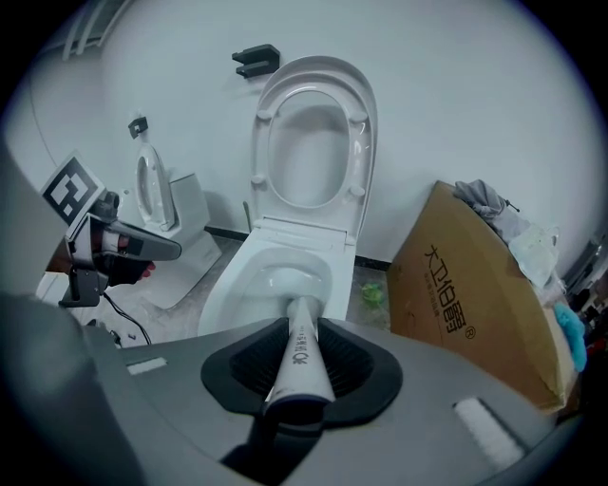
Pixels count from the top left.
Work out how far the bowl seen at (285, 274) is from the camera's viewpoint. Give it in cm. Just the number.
55.3
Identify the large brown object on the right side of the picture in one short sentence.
It is a cardboard box.
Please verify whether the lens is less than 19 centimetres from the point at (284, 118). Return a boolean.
False
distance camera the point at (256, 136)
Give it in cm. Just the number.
34.9
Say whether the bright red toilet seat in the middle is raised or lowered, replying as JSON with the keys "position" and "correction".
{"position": "raised", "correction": "The toilet seat is white, not bright red."}
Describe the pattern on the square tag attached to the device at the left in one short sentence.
It has a blocky black-and-white pattern, like a fiducial marker.
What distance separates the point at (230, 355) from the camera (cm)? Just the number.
5.1
